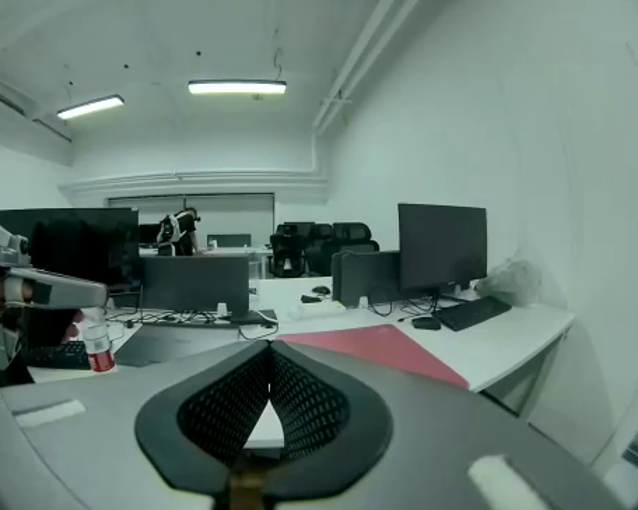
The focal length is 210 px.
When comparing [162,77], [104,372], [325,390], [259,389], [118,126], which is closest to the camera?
[325,390]

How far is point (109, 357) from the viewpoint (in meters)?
0.32

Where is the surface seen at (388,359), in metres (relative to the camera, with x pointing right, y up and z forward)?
(0.206, -0.299, 0.583)

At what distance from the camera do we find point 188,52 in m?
1.60

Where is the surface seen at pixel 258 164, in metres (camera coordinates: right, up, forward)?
(-1.000, 1.564, 3.273)

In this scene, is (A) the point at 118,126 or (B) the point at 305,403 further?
(A) the point at 118,126

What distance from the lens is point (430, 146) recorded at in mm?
1603

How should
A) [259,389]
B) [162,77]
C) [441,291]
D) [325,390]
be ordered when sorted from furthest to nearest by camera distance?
[162,77] > [441,291] > [259,389] > [325,390]

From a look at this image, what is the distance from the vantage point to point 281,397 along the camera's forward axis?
0.09 m

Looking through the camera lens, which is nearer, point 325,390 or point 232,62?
point 325,390

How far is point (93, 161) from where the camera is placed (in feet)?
7.65

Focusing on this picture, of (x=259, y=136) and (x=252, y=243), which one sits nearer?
(x=259, y=136)

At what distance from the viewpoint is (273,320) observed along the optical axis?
29.34 inches

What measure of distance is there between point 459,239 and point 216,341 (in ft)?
3.61

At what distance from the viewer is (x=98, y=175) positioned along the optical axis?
7.947 ft

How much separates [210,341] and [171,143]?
12.679ft

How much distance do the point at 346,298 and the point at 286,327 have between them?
30.6cm

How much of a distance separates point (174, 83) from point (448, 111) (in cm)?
346.0

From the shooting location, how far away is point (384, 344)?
0.67 meters

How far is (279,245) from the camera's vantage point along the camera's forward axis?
3.11 meters

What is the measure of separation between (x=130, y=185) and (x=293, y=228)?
3.14 meters

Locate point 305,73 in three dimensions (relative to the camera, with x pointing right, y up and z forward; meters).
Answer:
(-0.064, 2.567, 2.387)

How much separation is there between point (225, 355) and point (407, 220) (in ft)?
2.92
